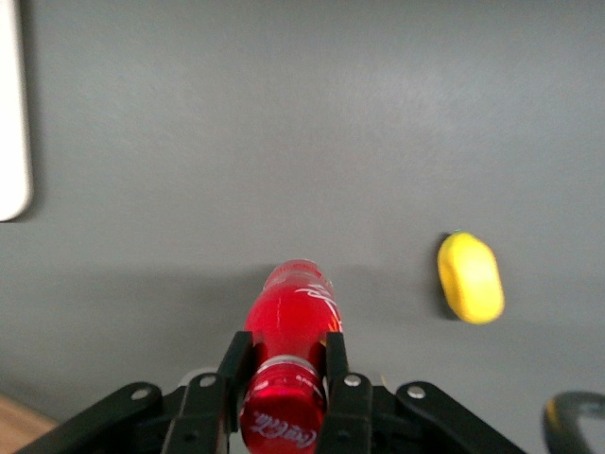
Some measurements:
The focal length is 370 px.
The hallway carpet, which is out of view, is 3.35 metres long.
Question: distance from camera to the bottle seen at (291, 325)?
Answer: 146 mm

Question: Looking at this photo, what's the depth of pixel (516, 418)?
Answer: 398 mm

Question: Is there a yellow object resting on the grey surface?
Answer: Yes, a yellow object is resting on the grey surface.

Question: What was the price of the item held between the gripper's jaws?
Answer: The photo cannot show its price.

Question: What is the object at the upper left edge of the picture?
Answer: It is a white object with a rounded corner, only partly in view.

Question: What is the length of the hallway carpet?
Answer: The hallway carpet is 3.35 metres long.

